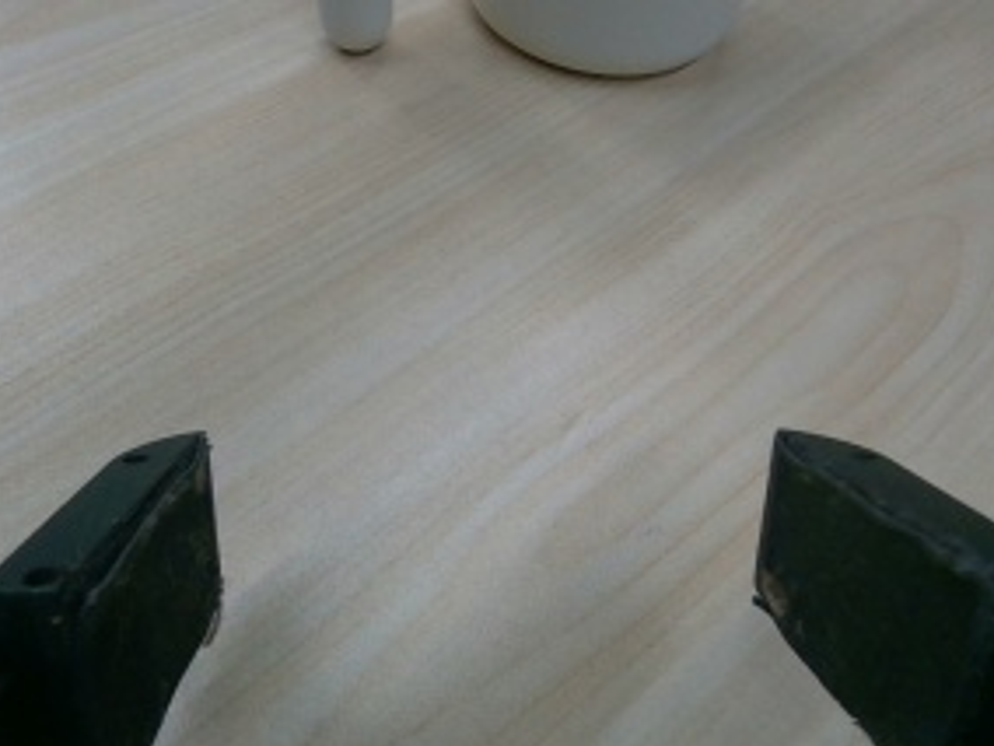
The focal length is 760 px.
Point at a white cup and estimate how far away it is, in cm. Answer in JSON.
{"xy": [596, 36], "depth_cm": 17.6}
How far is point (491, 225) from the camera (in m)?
0.16
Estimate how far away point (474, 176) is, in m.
0.17
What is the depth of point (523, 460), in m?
0.13
